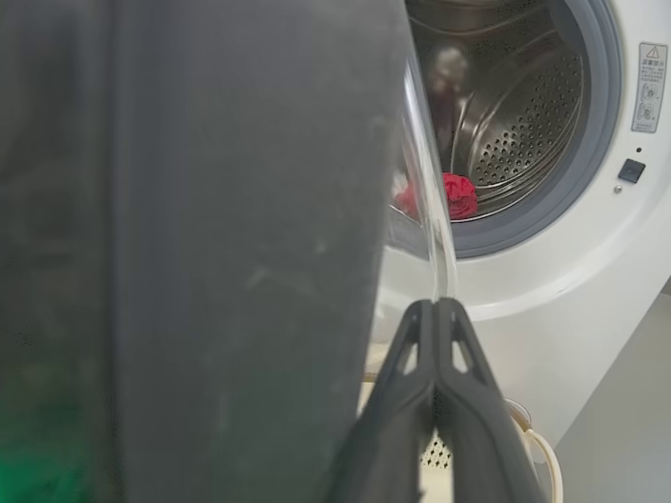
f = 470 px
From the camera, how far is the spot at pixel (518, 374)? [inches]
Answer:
approximately 21.8in
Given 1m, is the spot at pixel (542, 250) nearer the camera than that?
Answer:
yep
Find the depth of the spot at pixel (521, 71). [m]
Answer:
approximately 0.733m
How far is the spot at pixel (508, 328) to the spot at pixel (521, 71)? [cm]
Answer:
approximately 45.2cm
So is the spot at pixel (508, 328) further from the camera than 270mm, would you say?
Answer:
yep
